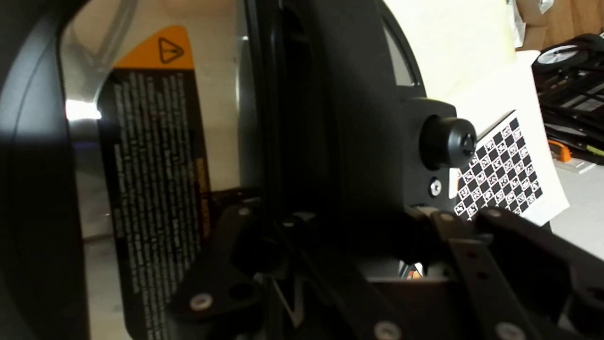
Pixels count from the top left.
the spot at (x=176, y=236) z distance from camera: 153 millimeters
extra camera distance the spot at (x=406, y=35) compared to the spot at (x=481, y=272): 433 millimeters
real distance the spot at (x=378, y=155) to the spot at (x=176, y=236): 94 millimeters
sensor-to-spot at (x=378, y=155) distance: 132 millimeters
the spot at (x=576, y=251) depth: 109 millimeters
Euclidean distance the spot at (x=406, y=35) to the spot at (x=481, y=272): 503 millimeters
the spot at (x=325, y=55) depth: 125 millimeters
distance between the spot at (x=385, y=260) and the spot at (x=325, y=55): 82 millimeters
